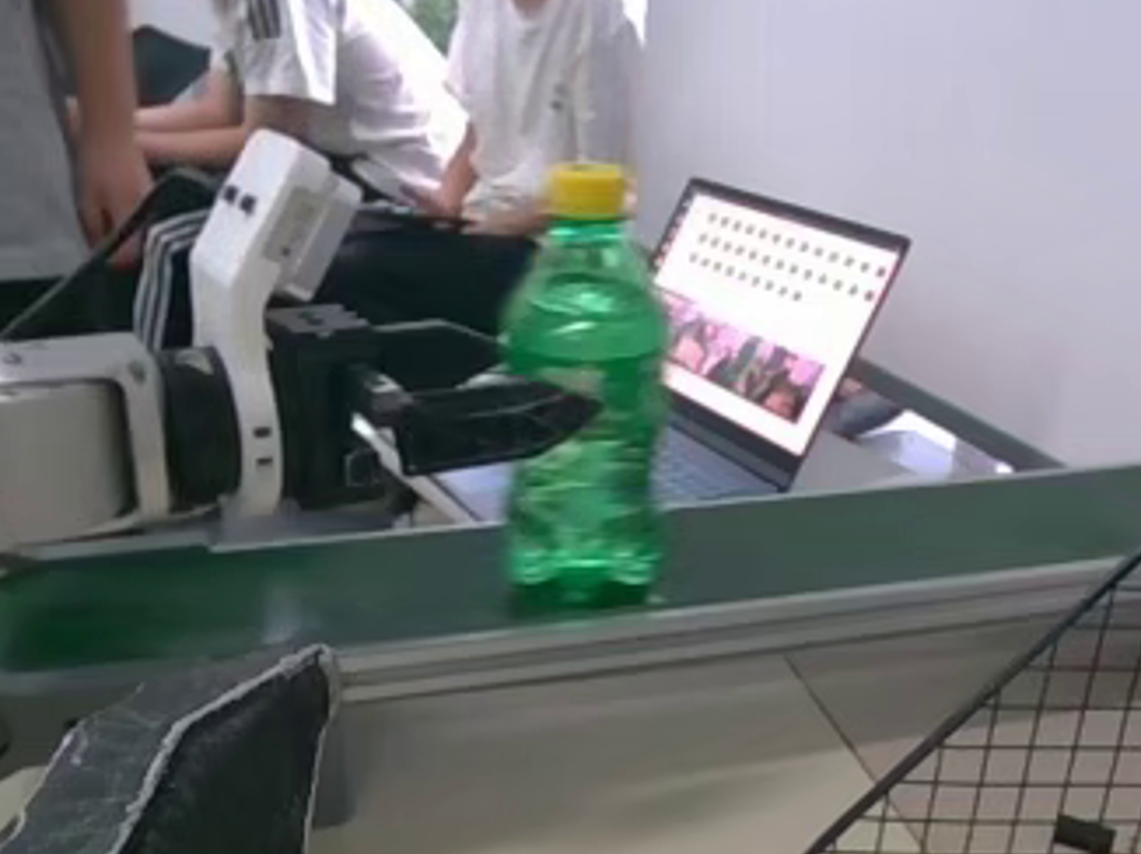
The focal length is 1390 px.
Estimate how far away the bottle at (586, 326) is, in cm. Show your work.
Real size ~ 15.7 cm
Opposite edges: (586, 166), (586, 603)
Size in pixels = 603 - 166 = 437 px
Distance = focal length * real size / size in pixels = 1390 * 15.7 / 437 = 49.9 cm
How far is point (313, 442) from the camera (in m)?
0.42
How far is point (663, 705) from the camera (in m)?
0.56
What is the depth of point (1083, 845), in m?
0.49
